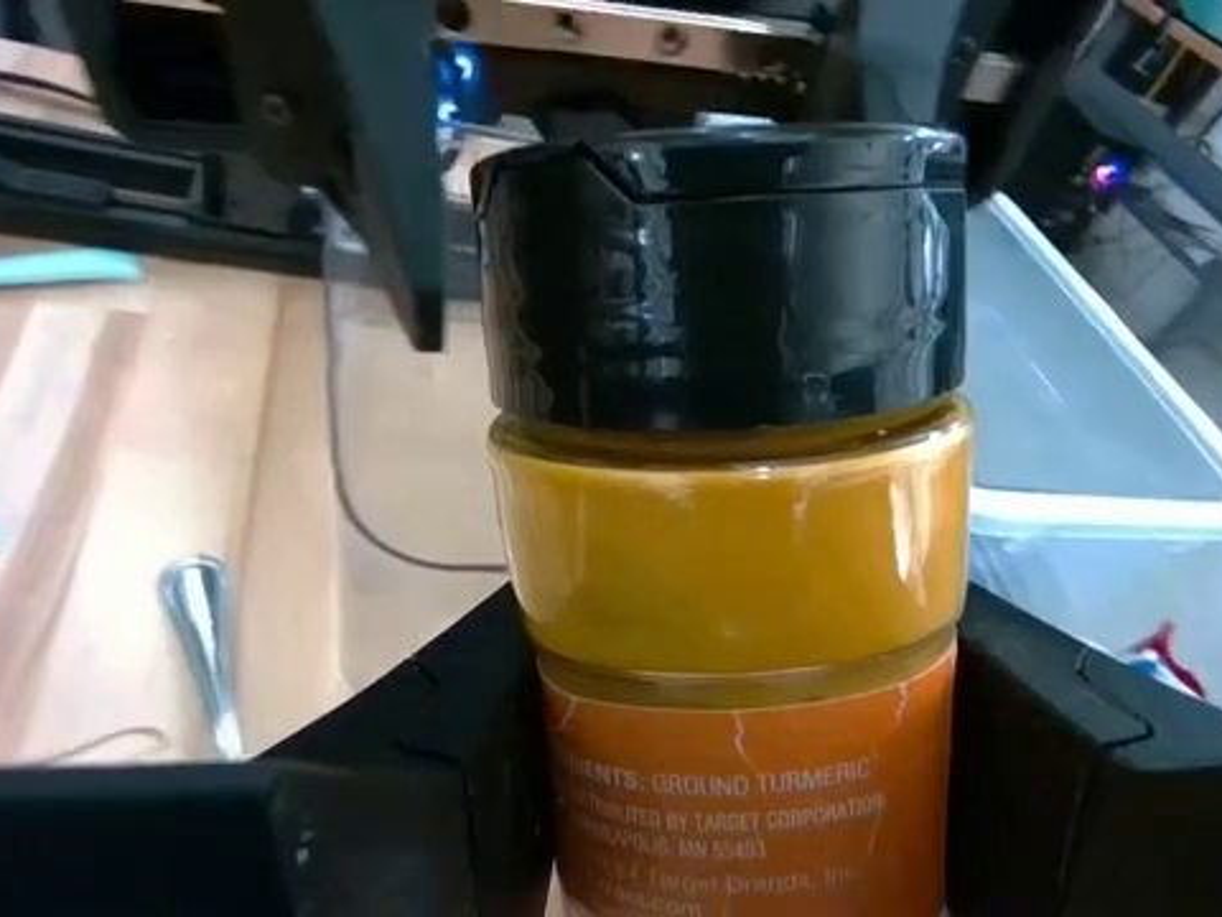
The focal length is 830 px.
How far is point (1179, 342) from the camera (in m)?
2.921
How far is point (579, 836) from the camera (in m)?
0.076
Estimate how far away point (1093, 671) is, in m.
0.070
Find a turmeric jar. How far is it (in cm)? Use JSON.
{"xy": [729, 436], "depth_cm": 6.4}
